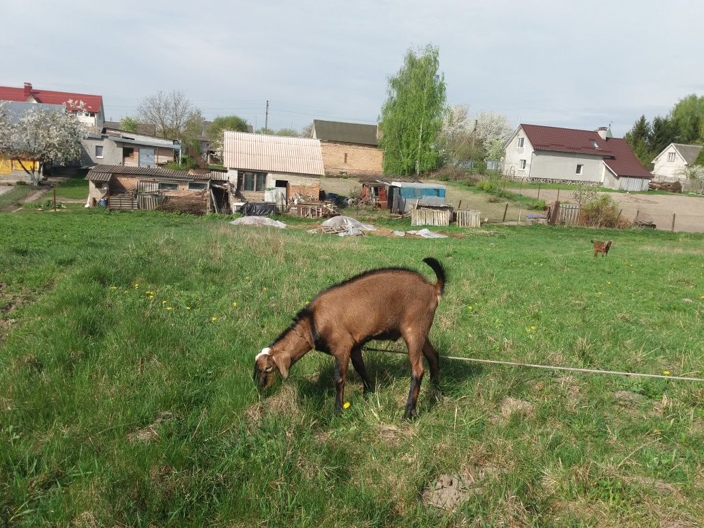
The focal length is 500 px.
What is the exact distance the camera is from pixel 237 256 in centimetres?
1316

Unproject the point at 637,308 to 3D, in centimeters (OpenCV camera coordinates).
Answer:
(590, 92, 1025)

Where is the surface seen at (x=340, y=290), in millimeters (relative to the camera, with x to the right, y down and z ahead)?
(-130, 293, 5395)

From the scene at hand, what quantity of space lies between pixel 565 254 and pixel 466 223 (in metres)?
15.3

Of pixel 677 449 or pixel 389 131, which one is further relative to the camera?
pixel 389 131

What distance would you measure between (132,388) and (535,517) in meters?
4.11

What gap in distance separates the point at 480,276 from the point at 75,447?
10.2m

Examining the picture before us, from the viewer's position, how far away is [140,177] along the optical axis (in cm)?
3703

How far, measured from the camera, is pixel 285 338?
539 cm

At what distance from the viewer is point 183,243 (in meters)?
14.5

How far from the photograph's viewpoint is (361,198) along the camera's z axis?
146 ft

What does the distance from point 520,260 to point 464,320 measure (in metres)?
8.75

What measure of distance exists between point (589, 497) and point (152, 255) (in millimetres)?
10851

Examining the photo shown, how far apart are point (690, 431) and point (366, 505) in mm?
3433

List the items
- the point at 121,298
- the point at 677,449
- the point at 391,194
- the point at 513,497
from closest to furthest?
the point at 513,497
the point at 677,449
the point at 121,298
the point at 391,194

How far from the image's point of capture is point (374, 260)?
14.4 metres

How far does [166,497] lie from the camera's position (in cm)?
383

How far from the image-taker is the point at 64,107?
1988 inches

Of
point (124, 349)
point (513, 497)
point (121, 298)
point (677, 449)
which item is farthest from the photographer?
point (121, 298)

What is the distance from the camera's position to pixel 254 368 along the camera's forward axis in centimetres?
558

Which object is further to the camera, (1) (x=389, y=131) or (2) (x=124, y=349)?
(1) (x=389, y=131)

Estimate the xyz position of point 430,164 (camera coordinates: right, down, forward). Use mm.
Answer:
(9113, -11559, 57375)

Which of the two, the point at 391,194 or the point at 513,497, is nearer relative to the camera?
the point at 513,497
